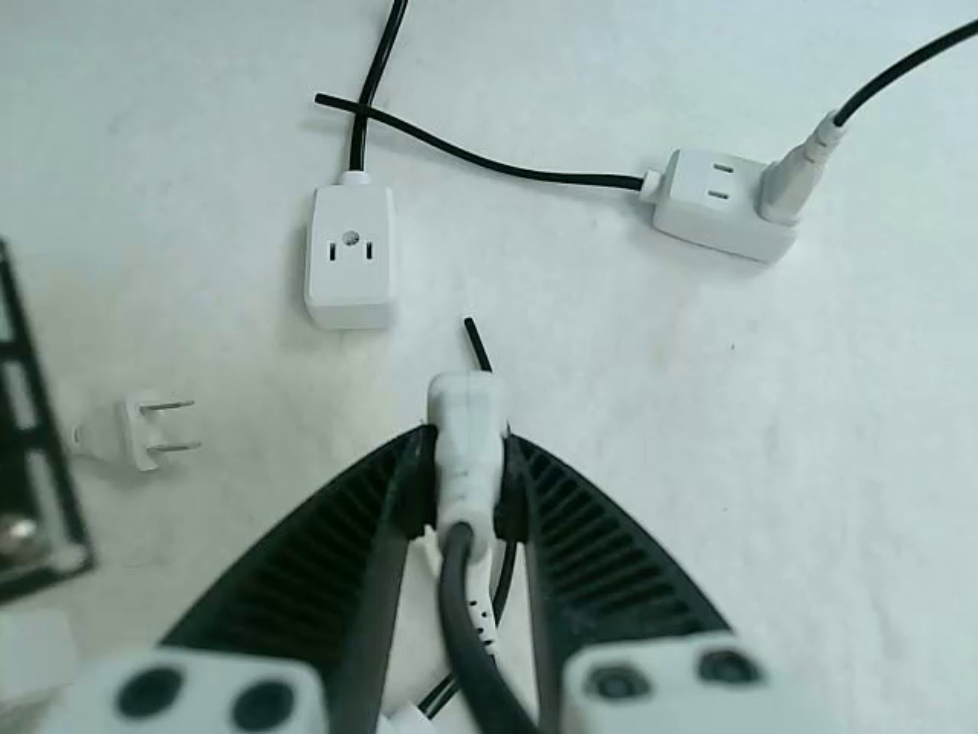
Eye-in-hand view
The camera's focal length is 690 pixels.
What's the actual width across the unoccupied white outlet? (in mm)
=> 28 mm.
Depth-wise, the white plug or the unoccupied white outlet: which comes first?
=> The white plug.
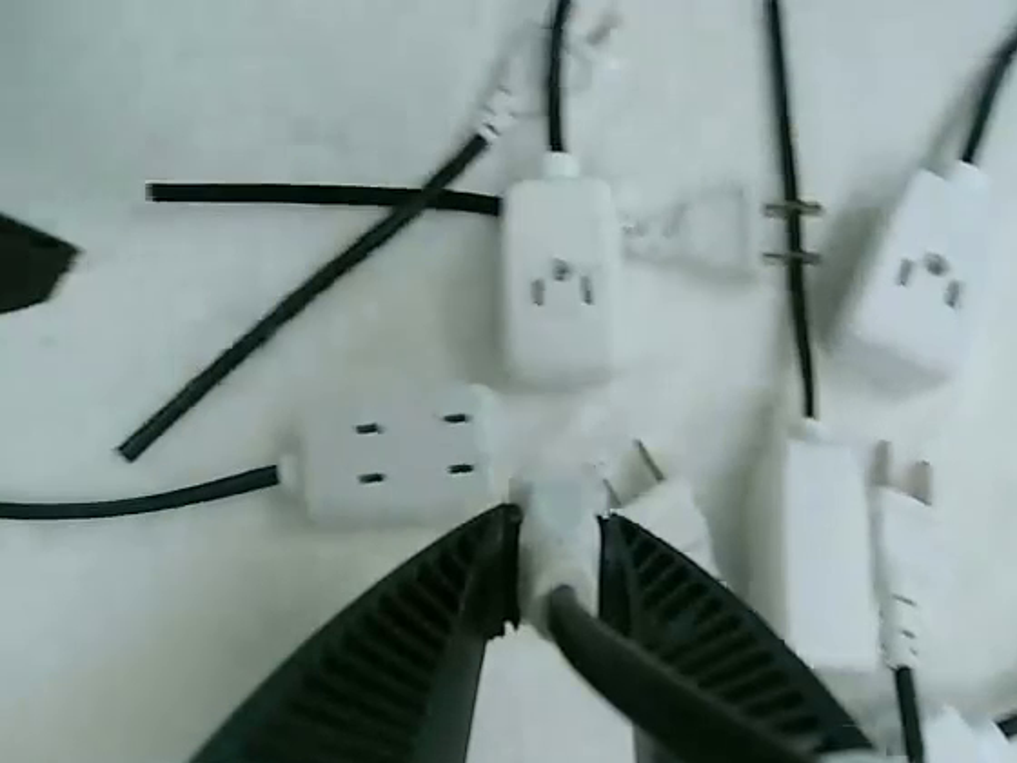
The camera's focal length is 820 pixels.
What's the actual width across the single white socket? (in mm)
=> 28 mm.
Depth-wise, the small white two-prong plug or the desk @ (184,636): which comes first?
=> The small white two-prong plug.
